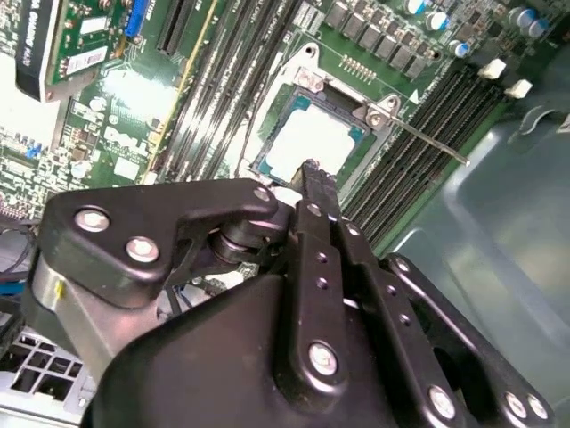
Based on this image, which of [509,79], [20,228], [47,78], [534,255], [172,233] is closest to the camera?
[172,233]

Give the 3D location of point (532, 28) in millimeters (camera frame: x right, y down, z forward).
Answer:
(130, -97, 183)

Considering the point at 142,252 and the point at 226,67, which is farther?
the point at 226,67

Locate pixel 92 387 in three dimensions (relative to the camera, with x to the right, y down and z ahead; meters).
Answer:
(-0.133, 0.122, 0.243)

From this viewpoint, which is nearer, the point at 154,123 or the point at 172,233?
the point at 172,233

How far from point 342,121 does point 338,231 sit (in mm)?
102

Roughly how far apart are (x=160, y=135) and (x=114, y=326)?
0.154m

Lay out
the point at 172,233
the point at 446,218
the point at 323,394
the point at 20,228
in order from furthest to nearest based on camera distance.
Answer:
the point at 20,228 → the point at 446,218 → the point at 172,233 → the point at 323,394

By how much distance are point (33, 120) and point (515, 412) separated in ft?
0.813

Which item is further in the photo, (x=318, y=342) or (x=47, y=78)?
(x=47, y=78)

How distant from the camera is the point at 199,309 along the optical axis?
0.069 metres

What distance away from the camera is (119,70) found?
0.632 ft

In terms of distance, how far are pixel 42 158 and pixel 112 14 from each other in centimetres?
11.5

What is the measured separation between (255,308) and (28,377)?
0.790 feet

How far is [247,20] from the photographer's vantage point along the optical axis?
0.180m

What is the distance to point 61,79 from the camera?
137 mm

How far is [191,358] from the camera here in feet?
0.189

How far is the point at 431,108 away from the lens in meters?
0.204

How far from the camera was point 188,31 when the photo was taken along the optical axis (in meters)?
0.183

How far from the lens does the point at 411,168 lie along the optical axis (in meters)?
0.225

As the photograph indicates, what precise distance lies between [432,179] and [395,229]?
1.68 inches

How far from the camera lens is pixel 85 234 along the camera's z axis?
0.065 metres

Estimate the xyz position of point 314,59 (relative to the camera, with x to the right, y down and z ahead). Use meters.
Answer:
(0.017, -0.083, 0.190)
